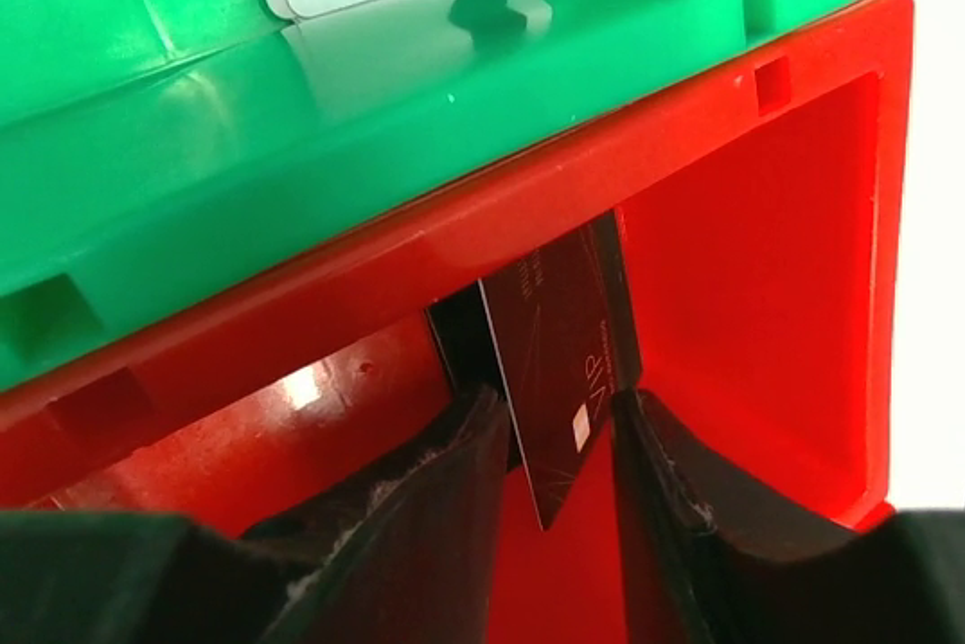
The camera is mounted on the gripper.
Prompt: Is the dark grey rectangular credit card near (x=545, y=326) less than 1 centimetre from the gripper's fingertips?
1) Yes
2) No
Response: 2) No

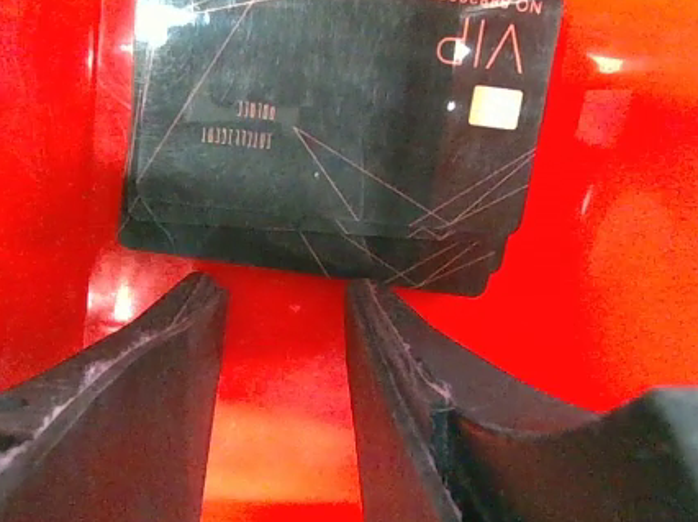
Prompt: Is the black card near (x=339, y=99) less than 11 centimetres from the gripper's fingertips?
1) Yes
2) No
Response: 1) Yes

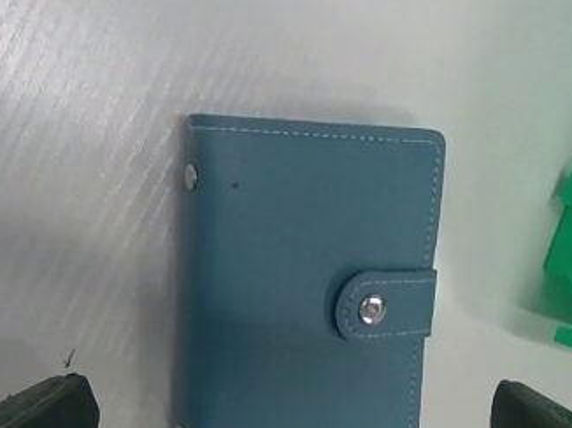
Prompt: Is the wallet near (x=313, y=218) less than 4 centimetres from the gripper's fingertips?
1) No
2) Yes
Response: 1) No

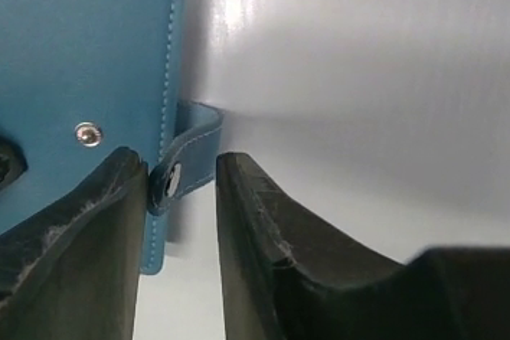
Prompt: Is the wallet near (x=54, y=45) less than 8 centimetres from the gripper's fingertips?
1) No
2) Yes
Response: 2) Yes

